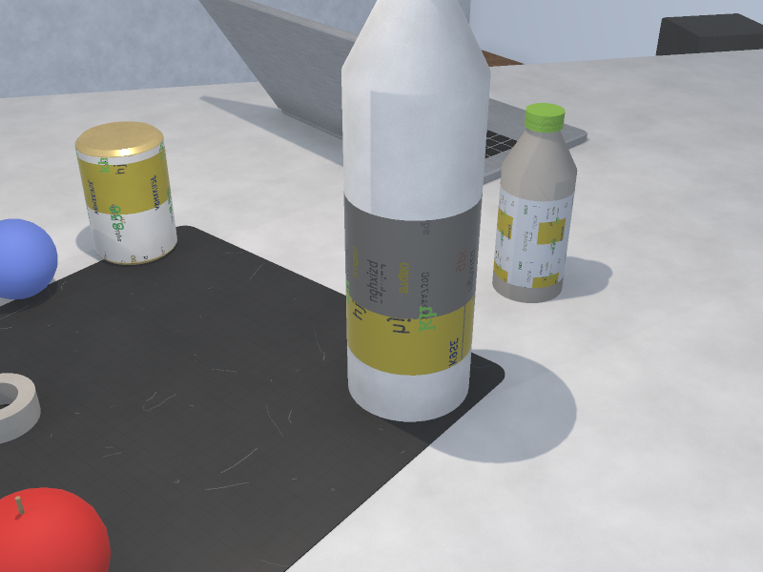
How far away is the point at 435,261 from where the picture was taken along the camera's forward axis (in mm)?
536

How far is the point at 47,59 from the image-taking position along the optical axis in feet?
9.774

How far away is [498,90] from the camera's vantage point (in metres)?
1.189

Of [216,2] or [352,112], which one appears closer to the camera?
[352,112]

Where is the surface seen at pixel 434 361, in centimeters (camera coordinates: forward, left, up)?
(57.7, -3.5, -5.0)

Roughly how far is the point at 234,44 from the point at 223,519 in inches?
25.74

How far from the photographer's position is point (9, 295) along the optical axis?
2.321 ft

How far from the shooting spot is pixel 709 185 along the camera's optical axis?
93.1 cm

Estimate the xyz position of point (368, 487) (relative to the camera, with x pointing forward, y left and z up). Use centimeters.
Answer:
(54.7, 0.8, -12.6)

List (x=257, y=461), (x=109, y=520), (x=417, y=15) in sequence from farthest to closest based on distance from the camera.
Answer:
1. (x=257, y=461)
2. (x=109, y=520)
3. (x=417, y=15)

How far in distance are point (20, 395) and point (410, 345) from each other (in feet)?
0.878

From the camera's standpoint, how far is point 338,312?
71.7 centimetres

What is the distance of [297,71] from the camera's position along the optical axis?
0.951 meters

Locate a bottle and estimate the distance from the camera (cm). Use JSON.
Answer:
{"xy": [535, 210], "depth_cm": 68.7}

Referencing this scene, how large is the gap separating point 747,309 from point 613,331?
12.3 centimetres

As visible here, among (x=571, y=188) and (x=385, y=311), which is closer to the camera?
(x=385, y=311)

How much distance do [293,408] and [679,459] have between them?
0.857ft

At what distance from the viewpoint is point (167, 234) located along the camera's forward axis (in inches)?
30.93
